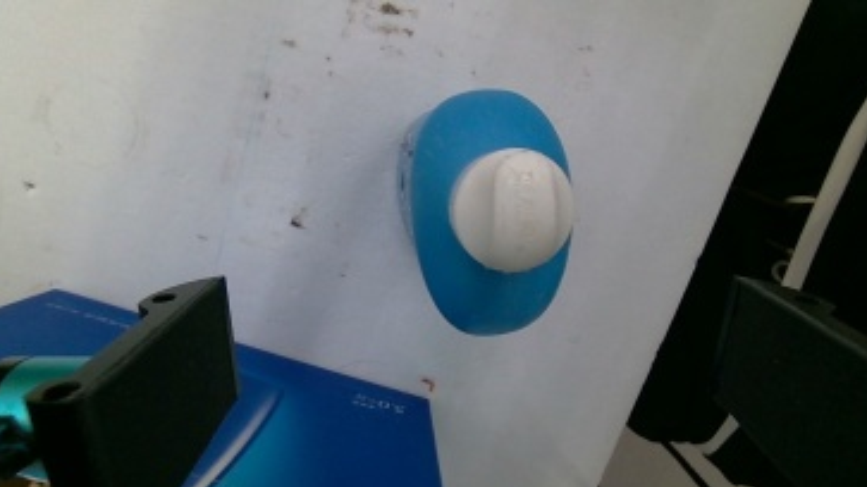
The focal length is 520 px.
The white cap at <514, 204> is roughly 3.1 cm across.
The estimated length of the blue bottle at <486, 187> is 7.9 cm.
Relative to the camera, the white cap at <514, 204> sits at a depth of 12.9 cm.
